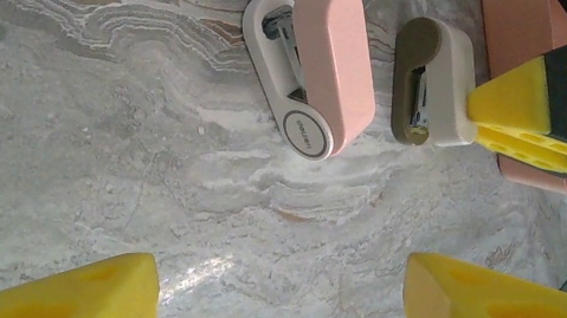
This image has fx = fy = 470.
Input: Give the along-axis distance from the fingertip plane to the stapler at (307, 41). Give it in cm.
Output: 8.4 centimetres
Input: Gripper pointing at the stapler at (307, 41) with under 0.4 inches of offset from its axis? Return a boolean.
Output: False
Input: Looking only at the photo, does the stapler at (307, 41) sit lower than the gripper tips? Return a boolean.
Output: False
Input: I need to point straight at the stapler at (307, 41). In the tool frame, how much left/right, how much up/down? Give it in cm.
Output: Right: 0.9 centimetres / up: 2.3 centimetres
